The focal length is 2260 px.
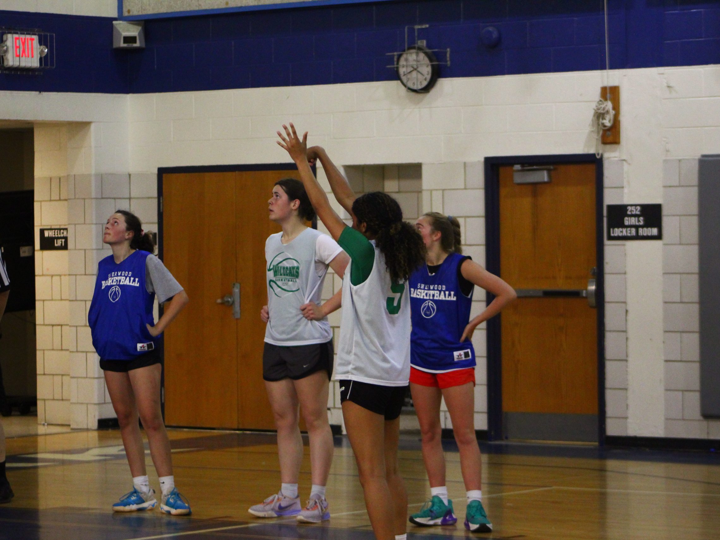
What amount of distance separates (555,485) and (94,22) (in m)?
7.79

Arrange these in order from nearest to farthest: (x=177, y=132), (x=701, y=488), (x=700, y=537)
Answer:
(x=700, y=537)
(x=701, y=488)
(x=177, y=132)

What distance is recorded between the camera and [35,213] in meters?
21.2

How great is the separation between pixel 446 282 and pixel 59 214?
31.7 feet

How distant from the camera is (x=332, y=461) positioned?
15.0 meters

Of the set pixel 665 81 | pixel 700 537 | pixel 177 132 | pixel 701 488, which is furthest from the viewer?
pixel 177 132

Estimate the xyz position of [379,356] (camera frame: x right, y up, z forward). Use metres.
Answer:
(0.08, -0.35, 9.01)

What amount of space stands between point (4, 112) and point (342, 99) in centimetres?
287

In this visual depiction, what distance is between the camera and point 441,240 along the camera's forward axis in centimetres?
1181

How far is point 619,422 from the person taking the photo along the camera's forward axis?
17.5m

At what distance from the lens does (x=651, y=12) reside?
17.3 meters

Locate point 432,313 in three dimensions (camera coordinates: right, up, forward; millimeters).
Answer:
(374, -225, 11634)

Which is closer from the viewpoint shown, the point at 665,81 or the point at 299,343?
the point at 299,343

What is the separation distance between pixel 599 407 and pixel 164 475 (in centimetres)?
608

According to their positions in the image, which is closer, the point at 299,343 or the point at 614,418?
the point at 299,343

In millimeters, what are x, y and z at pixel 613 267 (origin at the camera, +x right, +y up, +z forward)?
(1973, 22, 17541)

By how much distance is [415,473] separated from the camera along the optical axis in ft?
50.1

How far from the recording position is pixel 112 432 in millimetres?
19931

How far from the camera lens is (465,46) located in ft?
60.1

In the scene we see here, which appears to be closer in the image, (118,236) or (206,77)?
(118,236)

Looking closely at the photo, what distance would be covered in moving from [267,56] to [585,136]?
3.37 m

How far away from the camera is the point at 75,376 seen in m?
20.5

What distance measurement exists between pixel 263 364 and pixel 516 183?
646 cm
